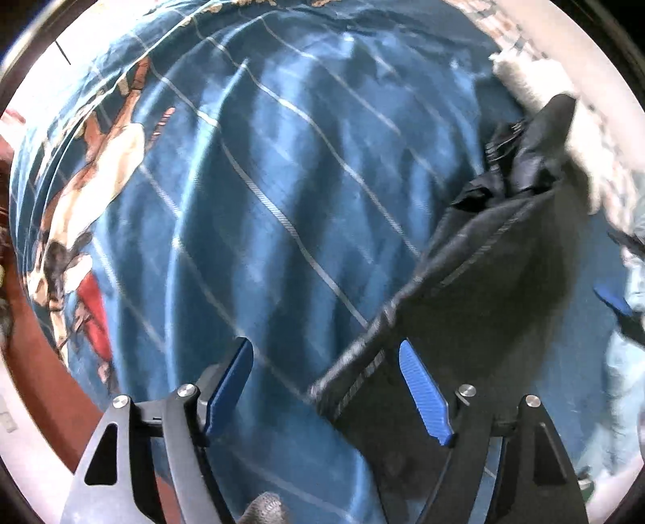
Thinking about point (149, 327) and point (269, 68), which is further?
point (269, 68)

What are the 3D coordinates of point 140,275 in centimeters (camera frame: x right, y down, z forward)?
(-12.4, 0.2, 13.0)

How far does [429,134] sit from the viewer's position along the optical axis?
0.185 meters

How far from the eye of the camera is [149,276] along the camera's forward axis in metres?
0.132

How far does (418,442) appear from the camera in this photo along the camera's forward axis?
0.142 meters

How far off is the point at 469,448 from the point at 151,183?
0.215m

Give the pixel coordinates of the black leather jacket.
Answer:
(496,290)

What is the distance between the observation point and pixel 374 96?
17.7 centimetres

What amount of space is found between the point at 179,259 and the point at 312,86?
174 millimetres

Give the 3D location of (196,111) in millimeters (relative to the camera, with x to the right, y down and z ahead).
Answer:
(-103, -128, 144)

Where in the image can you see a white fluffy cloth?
(536, 77)

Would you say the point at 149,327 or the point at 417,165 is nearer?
the point at 149,327

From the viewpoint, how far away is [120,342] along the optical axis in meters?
0.118

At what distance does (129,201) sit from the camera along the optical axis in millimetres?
128

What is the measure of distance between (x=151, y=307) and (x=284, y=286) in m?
0.092

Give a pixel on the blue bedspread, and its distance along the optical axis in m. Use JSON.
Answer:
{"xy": [262, 202], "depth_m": 0.149}

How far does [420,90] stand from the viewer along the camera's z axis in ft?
0.618

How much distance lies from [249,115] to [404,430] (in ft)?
0.846

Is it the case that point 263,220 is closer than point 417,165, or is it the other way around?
point 263,220

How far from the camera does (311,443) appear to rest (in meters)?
0.141
